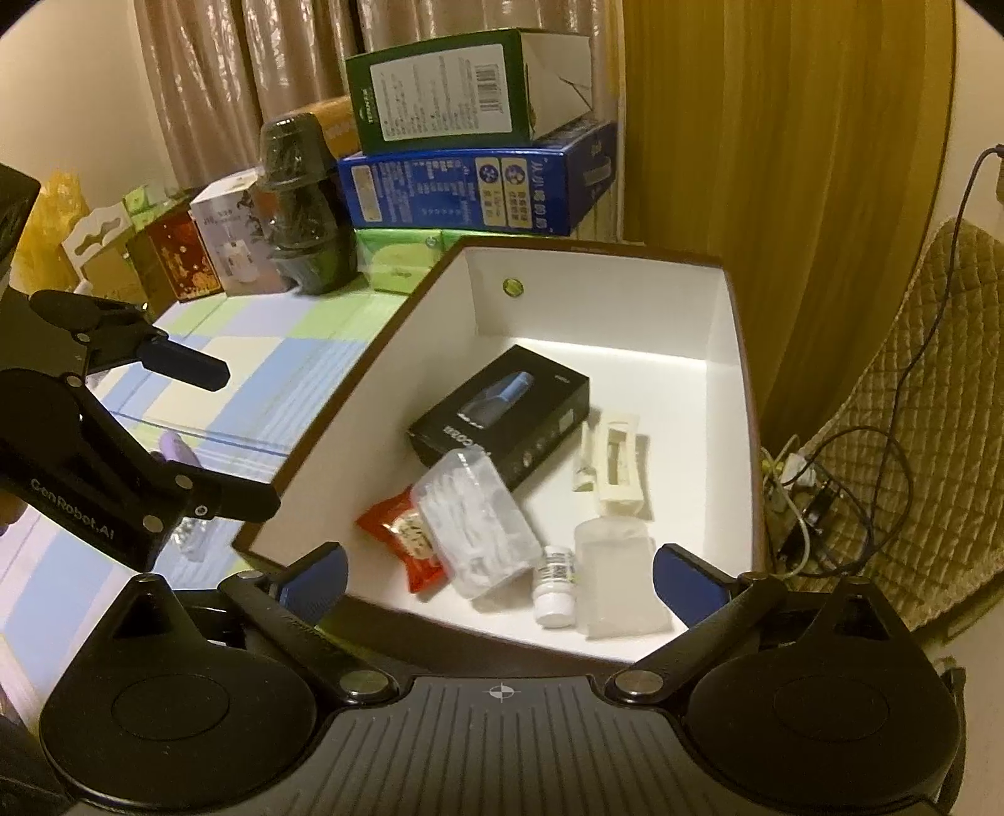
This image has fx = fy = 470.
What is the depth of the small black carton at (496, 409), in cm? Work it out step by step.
True size ≈ 8.9 cm
Edges: (470, 378), (539, 461)
Apparent size = √((539 − 470)² + (461 − 378)²) = 108 px
Distance from the camera = focal length × true size ÷ apparent size = 470 × 8.9 ÷ 108 = 38.7 cm
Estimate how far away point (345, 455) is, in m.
0.296
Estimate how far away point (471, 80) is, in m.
0.354
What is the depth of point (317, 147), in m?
0.462
